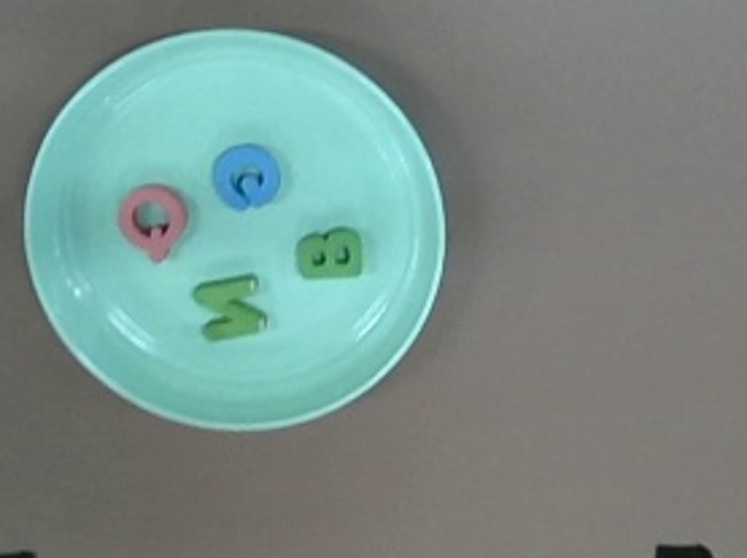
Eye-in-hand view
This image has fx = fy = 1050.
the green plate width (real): 7.8 inches
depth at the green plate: 20.5 inches
